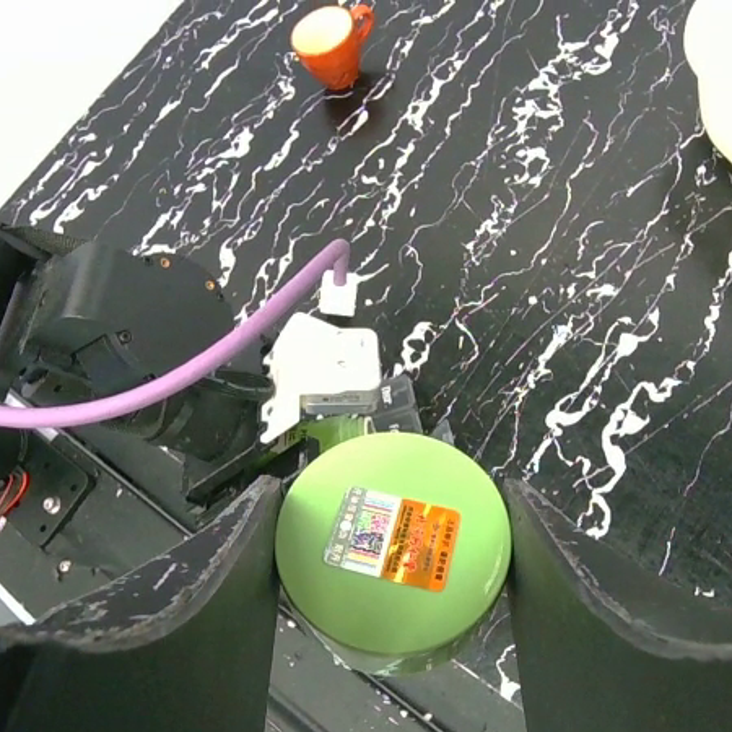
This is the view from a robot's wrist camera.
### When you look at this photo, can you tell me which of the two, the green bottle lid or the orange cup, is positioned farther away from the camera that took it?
The orange cup

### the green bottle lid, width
4.7 cm

